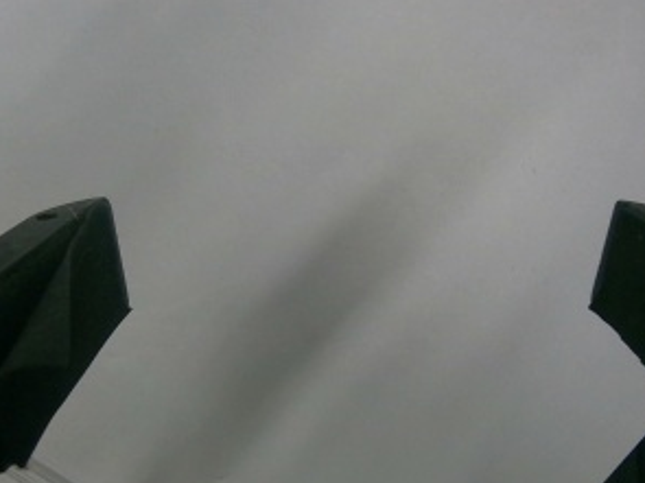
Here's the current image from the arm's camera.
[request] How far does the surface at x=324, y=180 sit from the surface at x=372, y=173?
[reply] Measured in 3D, the distance from the surface at x=372, y=173 to the surface at x=324, y=180 is 16 millimeters.
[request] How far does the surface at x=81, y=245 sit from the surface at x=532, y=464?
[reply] Measured in 3D, the distance from the surface at x=532, y=464 to the surface at x=81, y=245 is 168 millimeters.
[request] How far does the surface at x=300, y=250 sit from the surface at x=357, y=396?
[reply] Measured in 3D, the distance from the surface at x=357, y=396 to the surface at x=300, y=250 is 54 millimeters.
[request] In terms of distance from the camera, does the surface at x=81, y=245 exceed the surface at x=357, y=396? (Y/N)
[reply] N.
